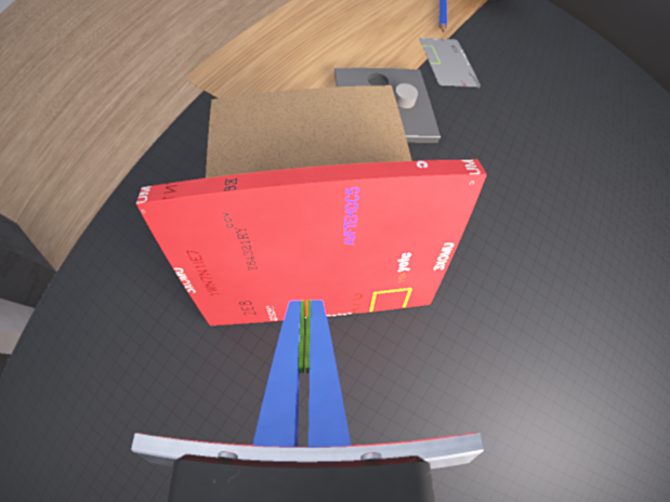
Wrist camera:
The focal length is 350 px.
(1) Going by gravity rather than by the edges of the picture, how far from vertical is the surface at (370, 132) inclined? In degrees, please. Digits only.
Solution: 90
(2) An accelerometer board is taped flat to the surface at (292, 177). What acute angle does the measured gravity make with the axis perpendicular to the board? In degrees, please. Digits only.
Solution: 19
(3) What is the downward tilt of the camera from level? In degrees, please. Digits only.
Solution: 72
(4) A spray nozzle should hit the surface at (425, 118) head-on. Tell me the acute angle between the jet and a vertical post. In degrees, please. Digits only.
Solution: 0
